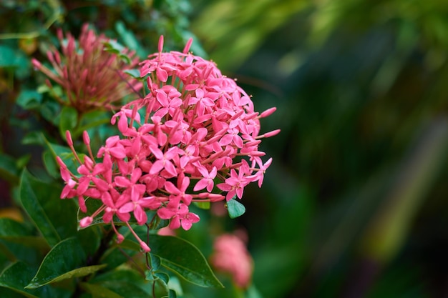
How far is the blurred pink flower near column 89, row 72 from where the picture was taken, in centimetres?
47.6 cm

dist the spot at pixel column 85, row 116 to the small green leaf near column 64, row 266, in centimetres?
12.0 cm

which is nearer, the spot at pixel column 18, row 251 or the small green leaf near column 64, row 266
the small green leaf near column 64, row 266

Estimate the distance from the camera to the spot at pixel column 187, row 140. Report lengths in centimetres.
37.8 cm

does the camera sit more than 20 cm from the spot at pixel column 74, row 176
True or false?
true

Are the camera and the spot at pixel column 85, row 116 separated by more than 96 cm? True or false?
false

